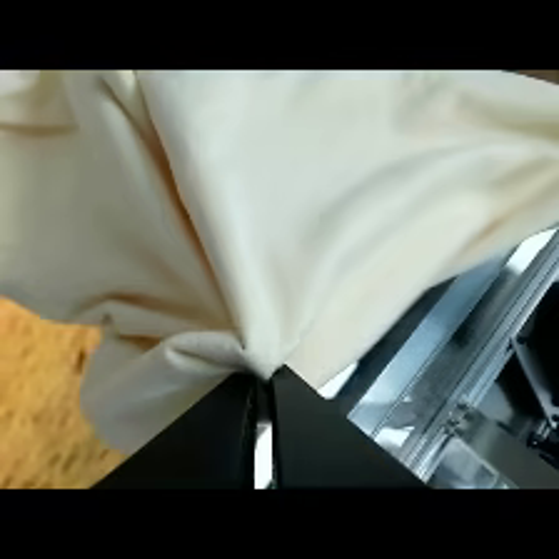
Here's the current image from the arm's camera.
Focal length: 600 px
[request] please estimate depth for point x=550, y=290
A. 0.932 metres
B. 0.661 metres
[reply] B.
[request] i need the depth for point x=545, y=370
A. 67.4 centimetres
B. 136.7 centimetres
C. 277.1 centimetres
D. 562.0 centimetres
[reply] A.
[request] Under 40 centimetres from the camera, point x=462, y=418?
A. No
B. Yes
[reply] A.
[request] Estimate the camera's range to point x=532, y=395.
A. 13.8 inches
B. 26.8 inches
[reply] B.
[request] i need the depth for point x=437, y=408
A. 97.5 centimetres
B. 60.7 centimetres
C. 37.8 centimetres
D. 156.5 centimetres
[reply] B.
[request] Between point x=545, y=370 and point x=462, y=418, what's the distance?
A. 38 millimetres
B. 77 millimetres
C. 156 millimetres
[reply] C.
